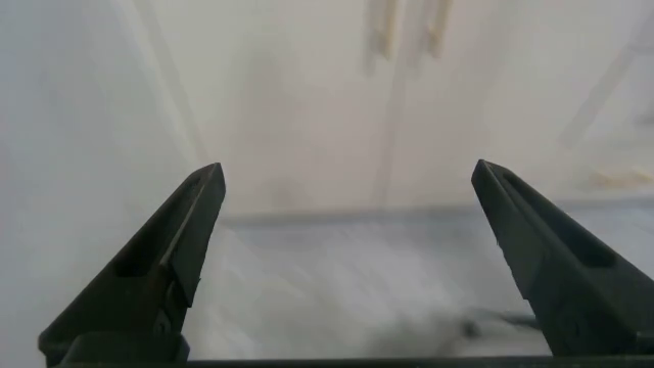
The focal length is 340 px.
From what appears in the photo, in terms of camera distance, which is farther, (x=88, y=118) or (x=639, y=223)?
(x=639, y=223)

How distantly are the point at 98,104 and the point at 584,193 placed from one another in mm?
1160

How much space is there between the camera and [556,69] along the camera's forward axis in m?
0.624

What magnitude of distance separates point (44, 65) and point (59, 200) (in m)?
0.151

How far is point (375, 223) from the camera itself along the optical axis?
1005 millimetres

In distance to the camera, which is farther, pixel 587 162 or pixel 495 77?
pixel 587 162

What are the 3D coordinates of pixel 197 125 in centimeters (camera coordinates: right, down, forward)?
(-25.8, -12.6, 67.3)

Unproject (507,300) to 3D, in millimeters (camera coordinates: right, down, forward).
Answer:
(469, 289, 852)

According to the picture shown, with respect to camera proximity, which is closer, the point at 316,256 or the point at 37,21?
the point at 37,21

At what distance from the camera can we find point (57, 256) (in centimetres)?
38.9

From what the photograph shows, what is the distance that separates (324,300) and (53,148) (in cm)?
66.2

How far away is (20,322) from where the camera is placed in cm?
35.1

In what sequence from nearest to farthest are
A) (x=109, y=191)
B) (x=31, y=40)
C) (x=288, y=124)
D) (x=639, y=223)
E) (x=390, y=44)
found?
(x=31, y=40) → (x=109, y=191) → (x=390, y=44) → (x=288, y=124) → (x=639, y=223)

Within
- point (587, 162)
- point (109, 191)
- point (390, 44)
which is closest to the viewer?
point (109, 191)

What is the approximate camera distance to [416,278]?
2.931 ft

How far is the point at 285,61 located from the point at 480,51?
346mm

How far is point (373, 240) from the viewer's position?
967 millimetres

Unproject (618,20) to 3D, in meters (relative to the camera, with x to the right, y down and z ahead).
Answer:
(0.497, -0.283, 0.559)

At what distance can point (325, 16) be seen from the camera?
0.529 m

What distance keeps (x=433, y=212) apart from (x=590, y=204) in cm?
49.1

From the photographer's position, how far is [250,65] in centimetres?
58.8

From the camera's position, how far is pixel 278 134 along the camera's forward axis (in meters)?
0.709

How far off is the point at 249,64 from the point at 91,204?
332 mm
